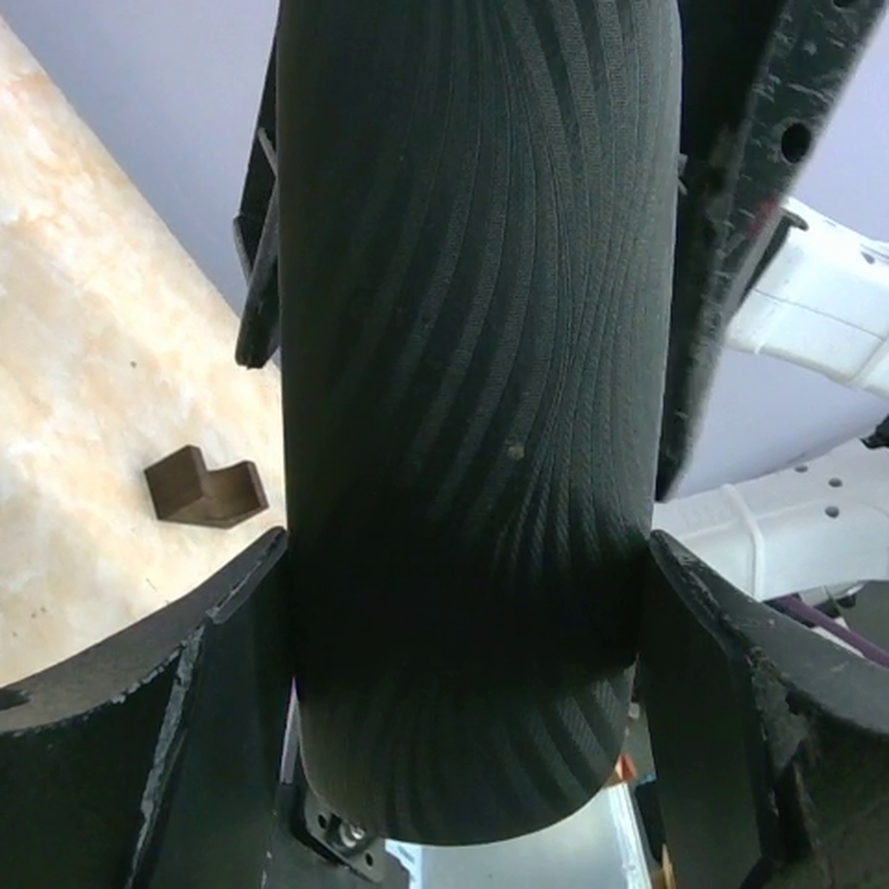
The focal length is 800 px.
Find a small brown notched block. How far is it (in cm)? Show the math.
Pixel: (212, 499)
Edge pixels: (147, 480), (265, 495)
Span in pixels = sqrt((265 - 147)**2 + (495 - 480)**2) = 119 px
Actual span ~ 6.5 cm
Depth = focal length * actual span / span in pixels = 800 * 6.5 / 119 = 43.7 cm
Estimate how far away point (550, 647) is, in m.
0.13
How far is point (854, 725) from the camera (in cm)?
6.3
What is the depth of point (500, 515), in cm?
12.0
